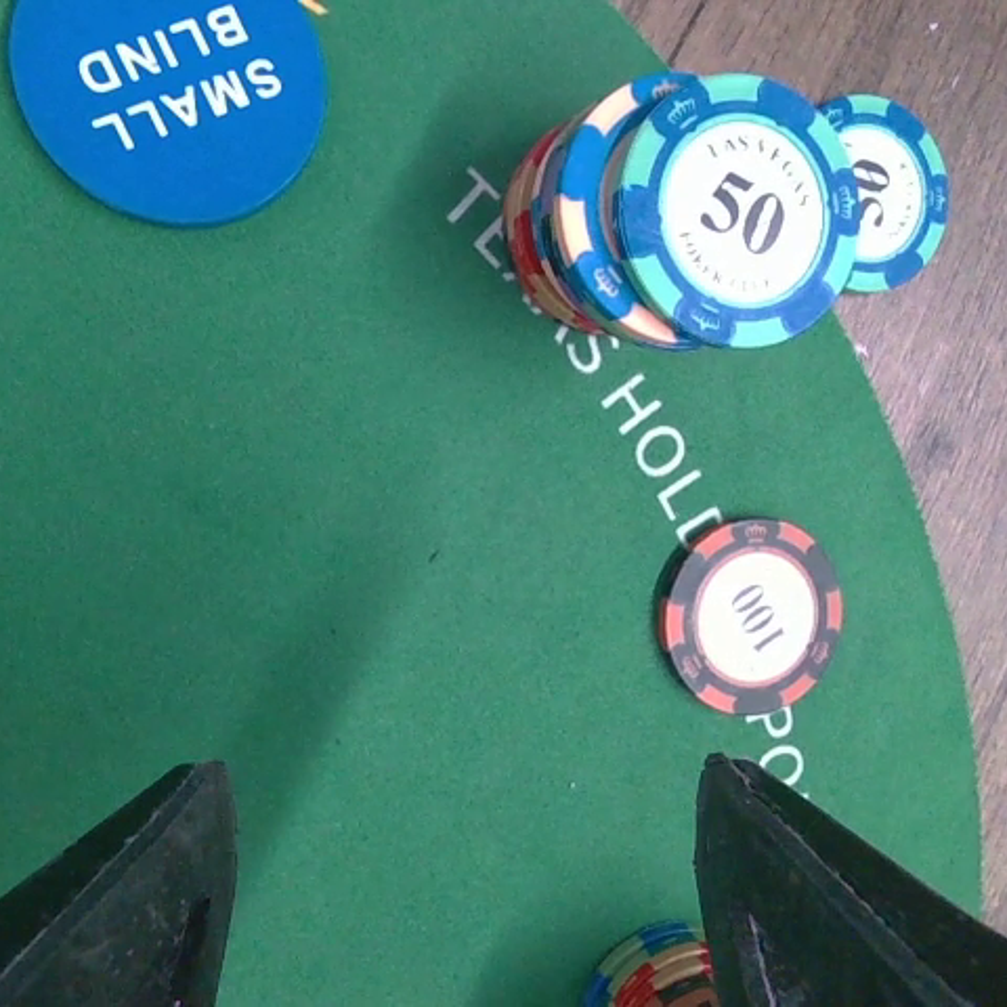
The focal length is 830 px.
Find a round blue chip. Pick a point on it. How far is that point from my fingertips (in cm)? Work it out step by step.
Where the fingertips would meet: pixel (467, 810), depth ≈ 9.5 cm
Round blue chip: pixel (181, 110), depth ≈ 13.4 cm
Ahead = object depth − fingertip depth = 13.4 − 9.5 = 3.9 cm
Right of the fingertips ≈ -4.7 cm
Down from the fingertips ≈ -10.0 cm
Distance = √(ahead² + right² + down²) = √(3.9² + (-4.7)² + (-10.0)²) = 11.7 cm
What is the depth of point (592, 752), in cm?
16.1
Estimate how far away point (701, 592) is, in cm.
16.1
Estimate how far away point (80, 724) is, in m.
0.139
